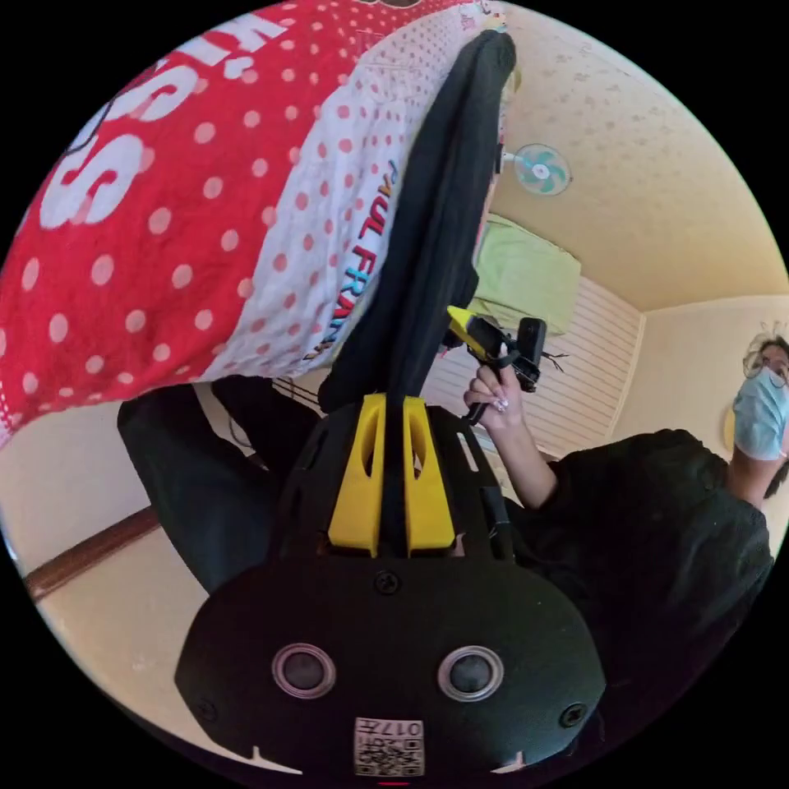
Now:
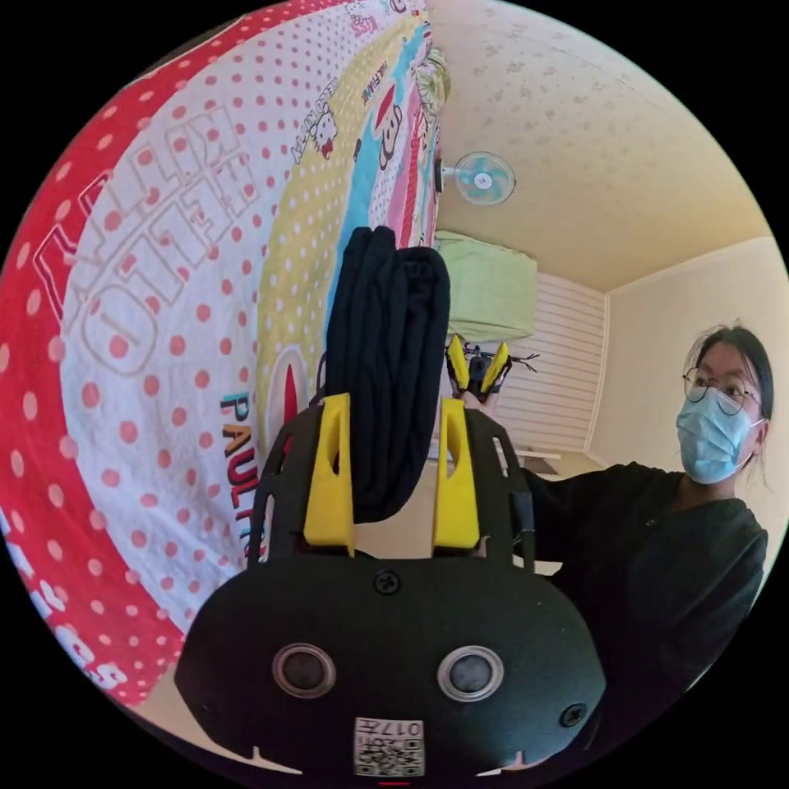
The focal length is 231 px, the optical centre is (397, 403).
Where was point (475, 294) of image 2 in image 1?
[516, 282]
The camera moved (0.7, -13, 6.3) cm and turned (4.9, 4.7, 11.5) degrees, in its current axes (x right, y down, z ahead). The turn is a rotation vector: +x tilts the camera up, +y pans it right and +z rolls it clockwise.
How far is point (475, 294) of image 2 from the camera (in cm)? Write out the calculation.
In image 1: (516, 282)
Lens distortion: too large to triangulate
Depth ≈ 175.2 cm
